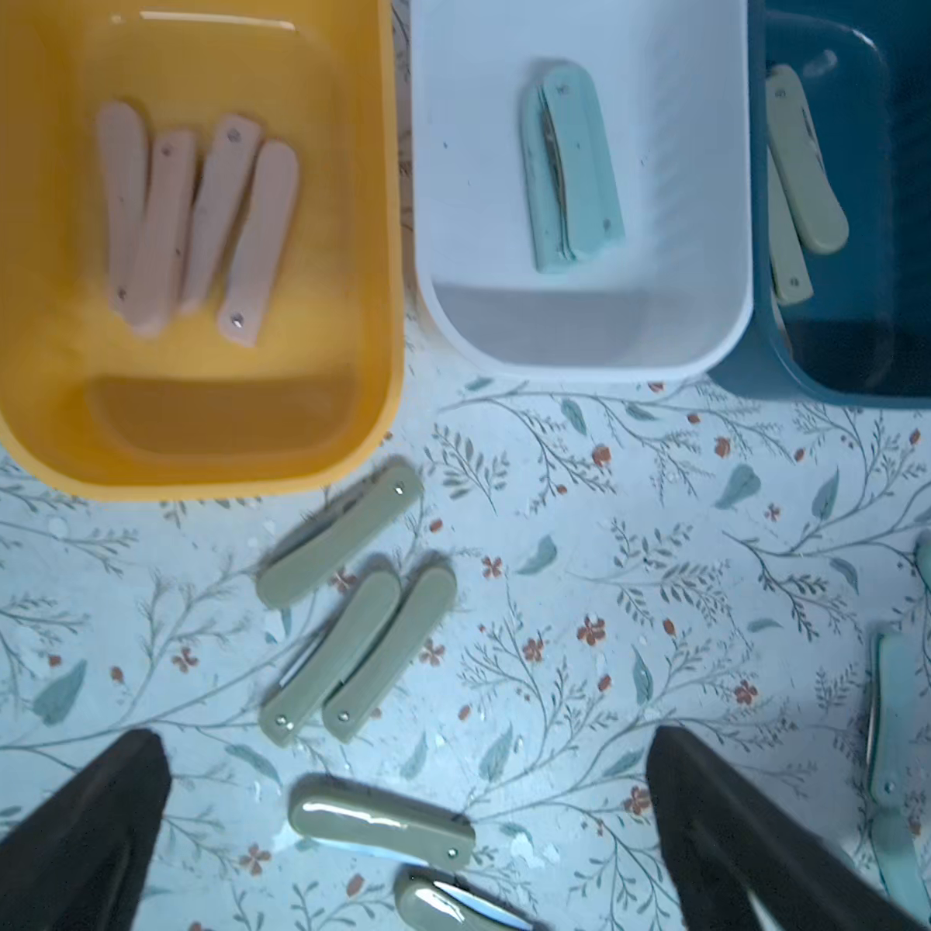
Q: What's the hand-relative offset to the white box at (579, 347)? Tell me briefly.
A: That's 9.0 cm right, 0.9 cm up and 22.7 cm forward.
